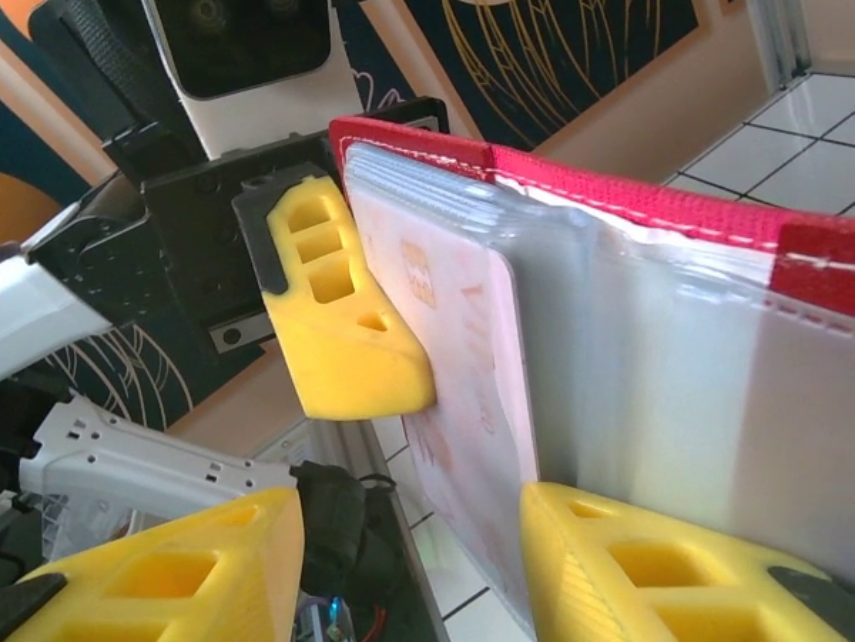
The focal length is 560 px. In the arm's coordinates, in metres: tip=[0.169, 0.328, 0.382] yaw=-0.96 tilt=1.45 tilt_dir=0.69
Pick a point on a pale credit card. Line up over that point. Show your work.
Pale credit card: pixel (463, 344)
Going straight down, the gripper lands at: (497, 599)
Gap right in the picture ≈ 0.020 m (measured parallel to the ground, though from here the point appears left of the landing spot)
Gap up in the picture ≈ 0.014 m
Picture right, in the arm's axes = (cos(yaw), sin(yaw)) = (cos(-0.96), sin(-0.96)) = (0.574, -0.819)
Picture up, in the arm's axes = (-sin(yaw), cos(yaw)) = (0.819, 0.574)
Move = gap right * picture right + gap up * picture up = 0.020 * (0.574, -0.819) + 0.014 * (0.819, 0.574) = (0.023, -0.008) m
Target = tip + move = (0.169, 0.328) + (0.023, -0.008) = (0.192, 0.320) m
Length of the move = sqrt(0.023^2 + (-0.008)^2) = 0.024 m
Already lined up (within 0.02 m)? 0.024 >= 0.02, so no
